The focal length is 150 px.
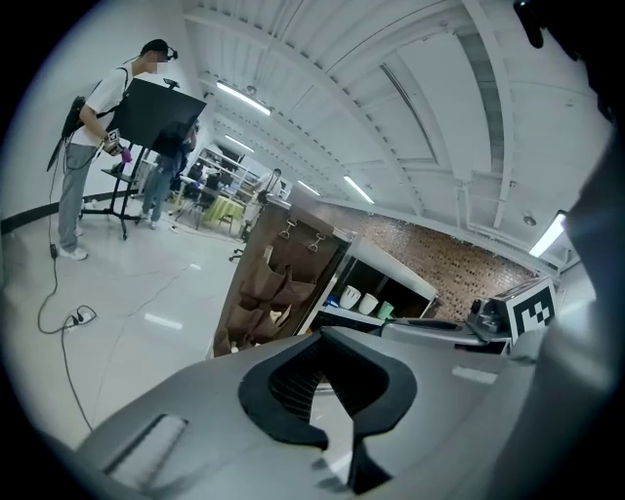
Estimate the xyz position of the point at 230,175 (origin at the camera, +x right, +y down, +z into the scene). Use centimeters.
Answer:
(-242.8, -222.2, 369.4)

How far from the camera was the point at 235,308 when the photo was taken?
47.7 cm

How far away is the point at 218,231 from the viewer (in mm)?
2610

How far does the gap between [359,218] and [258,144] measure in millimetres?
3986

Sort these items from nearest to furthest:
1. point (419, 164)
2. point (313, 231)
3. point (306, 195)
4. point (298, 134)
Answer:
point (313, 231) < point (419, 164) < point (298, 134) < point (306, 195)

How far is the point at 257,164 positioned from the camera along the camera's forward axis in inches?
164.71

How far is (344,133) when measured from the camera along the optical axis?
2.215m

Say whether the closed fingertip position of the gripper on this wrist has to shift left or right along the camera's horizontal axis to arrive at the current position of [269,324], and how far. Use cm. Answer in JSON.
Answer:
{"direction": "left", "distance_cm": 17.4}

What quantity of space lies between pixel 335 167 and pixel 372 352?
4038 mm

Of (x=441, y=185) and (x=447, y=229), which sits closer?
(x=441, y=185)

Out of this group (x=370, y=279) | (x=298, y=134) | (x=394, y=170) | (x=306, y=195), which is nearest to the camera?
(x=370, y=279)

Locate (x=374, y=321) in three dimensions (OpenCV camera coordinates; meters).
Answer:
(0.302, 0.354, 0.666)

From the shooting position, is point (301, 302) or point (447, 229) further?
point (447, 229)

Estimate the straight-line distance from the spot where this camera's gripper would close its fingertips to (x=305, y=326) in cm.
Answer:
48.2

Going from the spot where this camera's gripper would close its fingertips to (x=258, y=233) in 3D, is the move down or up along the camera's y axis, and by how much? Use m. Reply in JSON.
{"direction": "up", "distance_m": 0.107}

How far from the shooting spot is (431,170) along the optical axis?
6.209 feet

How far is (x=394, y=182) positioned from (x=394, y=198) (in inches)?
30.37

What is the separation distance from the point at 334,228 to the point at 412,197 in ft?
10.844

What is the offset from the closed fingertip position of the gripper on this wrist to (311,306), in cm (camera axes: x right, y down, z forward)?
(-1.9, 14.9, 41.3)

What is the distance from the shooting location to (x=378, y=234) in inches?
148.51

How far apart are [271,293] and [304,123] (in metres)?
3.374

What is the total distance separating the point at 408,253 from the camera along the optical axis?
9.938ft

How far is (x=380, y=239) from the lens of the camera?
144.52 inches

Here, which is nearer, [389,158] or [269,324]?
[269,324]

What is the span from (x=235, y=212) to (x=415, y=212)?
4.107m

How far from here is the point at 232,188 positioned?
12.365ft

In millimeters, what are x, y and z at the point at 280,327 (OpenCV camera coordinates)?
(-127, 292, 518)
